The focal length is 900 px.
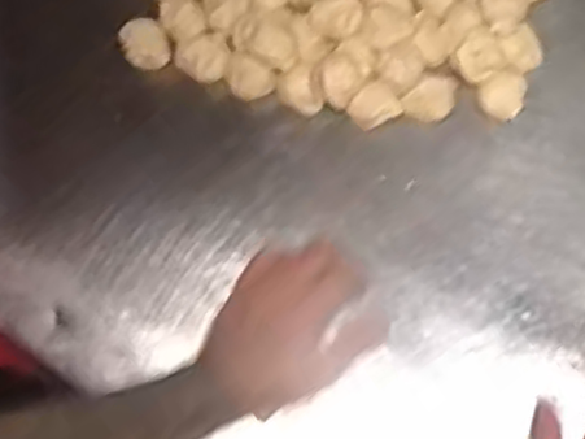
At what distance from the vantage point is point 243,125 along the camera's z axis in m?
0.796

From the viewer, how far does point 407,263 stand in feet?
2.417

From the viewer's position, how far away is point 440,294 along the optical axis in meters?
0.726

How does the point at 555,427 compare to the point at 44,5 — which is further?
the point at 44,5

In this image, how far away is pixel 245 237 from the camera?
0.766 meters

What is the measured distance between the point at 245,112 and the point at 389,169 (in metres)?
0.138

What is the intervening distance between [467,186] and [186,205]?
0.238 metres

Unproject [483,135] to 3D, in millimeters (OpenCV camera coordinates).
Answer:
(162, -71, 754)

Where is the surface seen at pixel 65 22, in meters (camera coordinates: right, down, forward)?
(-0.231, -0.204, 0.961)

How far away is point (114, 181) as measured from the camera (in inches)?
31.82

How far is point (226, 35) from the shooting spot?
2.672ft

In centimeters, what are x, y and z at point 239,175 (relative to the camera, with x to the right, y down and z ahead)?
(-4.4, -3.8, 78.1)

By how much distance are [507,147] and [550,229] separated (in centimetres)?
8.0

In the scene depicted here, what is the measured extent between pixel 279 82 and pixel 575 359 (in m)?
0.337

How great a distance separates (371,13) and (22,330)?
1.258 ft

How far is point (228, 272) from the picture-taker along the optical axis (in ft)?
2.503

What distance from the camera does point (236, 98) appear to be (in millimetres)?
800

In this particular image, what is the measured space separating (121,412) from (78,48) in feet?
1.553

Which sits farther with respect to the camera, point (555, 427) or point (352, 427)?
point (352, 427)

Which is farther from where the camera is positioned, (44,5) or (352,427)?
(44,5)

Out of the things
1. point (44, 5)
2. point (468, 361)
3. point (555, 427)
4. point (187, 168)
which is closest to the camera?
point (555, 427)

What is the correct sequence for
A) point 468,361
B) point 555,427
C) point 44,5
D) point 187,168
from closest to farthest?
point 555,427 → point 468,361 → point 187,168 → point 44,5

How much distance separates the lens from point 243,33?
2.659 ft
